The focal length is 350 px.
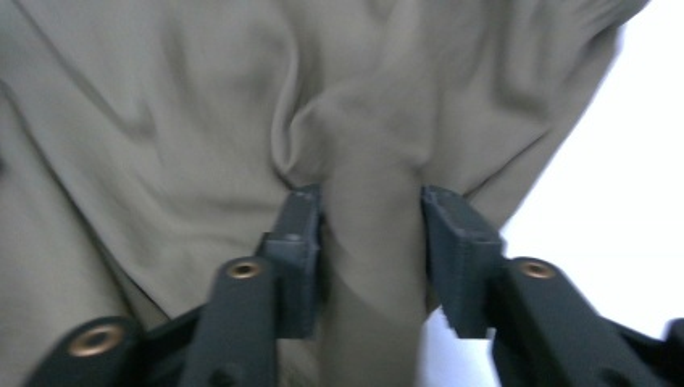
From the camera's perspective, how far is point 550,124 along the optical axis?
0.127 m

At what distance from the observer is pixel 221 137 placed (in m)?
0.143

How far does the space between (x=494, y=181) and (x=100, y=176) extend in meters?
0.161

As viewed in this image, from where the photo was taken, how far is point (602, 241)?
0.438ft

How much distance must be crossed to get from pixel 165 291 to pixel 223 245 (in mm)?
26

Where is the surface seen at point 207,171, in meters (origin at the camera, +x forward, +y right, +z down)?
(0.139, -0.053, -0.008)

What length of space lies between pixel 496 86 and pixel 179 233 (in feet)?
0.440

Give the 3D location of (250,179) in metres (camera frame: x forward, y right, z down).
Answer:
(0.136, -0.035, -0.005)

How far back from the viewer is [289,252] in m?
0.077

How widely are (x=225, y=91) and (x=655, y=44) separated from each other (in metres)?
0.194

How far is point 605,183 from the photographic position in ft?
0.456

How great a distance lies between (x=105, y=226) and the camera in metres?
0.145

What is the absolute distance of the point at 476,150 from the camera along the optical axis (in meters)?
0.126

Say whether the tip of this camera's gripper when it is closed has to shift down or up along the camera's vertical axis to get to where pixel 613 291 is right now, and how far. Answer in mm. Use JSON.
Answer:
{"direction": "down", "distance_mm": 30}

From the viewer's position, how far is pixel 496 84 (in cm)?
13.1

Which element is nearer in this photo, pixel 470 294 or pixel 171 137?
pixel 470 294

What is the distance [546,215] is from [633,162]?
0.144 ft

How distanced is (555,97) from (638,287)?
0.252ft

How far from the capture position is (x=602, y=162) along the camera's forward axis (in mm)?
142

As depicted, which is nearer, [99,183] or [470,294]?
[470,294]

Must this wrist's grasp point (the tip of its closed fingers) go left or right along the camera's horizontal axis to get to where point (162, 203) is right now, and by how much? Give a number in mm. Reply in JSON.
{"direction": "left", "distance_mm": 82}

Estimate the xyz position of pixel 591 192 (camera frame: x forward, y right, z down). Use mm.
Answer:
(138, 99, 0)

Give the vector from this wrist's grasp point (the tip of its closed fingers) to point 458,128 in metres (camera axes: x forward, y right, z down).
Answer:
(0.015, 0.034, -0.030)

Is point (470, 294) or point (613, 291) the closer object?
point (470, 294)

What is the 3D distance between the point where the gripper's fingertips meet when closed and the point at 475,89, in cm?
6.5
